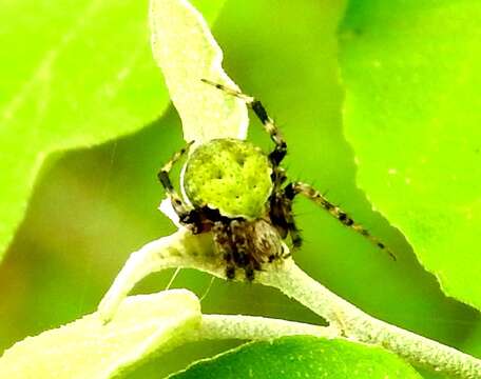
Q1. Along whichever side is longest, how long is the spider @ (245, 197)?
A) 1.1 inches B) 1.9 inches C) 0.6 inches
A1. C

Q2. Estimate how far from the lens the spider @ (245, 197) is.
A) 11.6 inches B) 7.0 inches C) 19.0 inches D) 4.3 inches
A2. D

